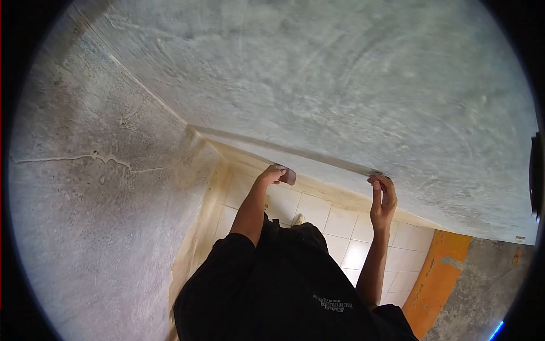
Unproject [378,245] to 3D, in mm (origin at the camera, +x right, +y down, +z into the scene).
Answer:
(248, 167, 348)

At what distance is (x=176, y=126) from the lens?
0.470 metres

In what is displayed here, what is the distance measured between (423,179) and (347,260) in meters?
1.533

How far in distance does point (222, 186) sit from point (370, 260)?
48.07 inches

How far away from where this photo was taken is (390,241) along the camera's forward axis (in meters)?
1.535

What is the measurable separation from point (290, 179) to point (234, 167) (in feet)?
2.686

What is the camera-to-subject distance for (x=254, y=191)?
56.2cm

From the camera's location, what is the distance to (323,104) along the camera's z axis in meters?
0.184

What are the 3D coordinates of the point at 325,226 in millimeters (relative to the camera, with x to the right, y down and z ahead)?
(452, 455, 1515)

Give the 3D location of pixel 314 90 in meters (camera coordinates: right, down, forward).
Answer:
(0.040, -0.090, 0.163)

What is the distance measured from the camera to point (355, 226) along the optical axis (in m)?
1.489

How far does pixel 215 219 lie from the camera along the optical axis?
1404 mm

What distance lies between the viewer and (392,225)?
145.4 cm

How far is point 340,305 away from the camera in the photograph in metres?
0.221

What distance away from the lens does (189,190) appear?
79.1cm
